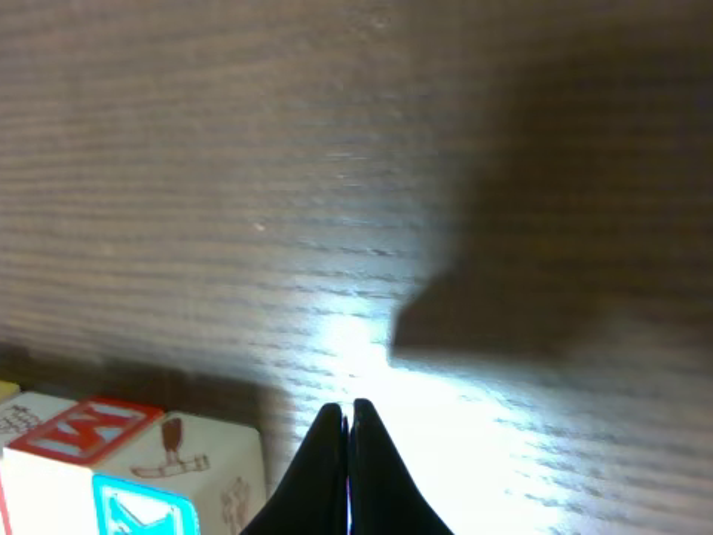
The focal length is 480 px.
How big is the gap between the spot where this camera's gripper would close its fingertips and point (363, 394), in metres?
0.024

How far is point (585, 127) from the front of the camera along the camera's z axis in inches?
3.60

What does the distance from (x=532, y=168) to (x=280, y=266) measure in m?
0.061

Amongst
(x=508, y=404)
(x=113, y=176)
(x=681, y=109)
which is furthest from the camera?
(x=113, y=176)

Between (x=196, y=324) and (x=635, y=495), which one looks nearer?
(x=635, y=495)

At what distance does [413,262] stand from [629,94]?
51 mm

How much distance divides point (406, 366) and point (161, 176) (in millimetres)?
79

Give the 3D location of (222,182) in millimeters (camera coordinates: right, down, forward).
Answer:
(-33, -21, 118)

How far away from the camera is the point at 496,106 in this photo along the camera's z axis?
9.5cm

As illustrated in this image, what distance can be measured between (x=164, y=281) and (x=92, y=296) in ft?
0.091

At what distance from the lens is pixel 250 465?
0.408ft

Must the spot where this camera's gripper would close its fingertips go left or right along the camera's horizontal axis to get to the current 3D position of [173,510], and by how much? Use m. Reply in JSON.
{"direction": "left", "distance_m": 0.037}

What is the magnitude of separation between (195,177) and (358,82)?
48mm

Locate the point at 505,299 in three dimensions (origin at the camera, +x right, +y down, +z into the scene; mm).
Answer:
(31, 7, 103)

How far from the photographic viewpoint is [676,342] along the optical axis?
9.5cm

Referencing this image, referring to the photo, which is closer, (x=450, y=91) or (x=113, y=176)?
(x=450, y=91)

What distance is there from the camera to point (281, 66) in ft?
0.352

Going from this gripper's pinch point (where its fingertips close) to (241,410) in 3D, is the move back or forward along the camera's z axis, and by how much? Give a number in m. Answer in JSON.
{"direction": "forward", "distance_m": 0.036}

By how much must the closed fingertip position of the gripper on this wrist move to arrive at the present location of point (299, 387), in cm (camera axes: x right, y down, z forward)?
(-1.1, -0.4, 2.9)

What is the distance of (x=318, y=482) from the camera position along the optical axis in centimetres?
6.4

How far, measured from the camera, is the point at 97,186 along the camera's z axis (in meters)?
0.131

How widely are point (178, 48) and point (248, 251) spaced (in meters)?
0.052

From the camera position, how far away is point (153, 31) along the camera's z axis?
115 millimetres

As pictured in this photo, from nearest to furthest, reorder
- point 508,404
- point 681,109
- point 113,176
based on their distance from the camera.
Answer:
point 681,109, point 508,404, point 113,176

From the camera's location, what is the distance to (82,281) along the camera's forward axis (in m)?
0.140

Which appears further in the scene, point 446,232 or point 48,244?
point 48,244

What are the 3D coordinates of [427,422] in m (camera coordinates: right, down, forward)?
(0.017, 0.037, 0.114)
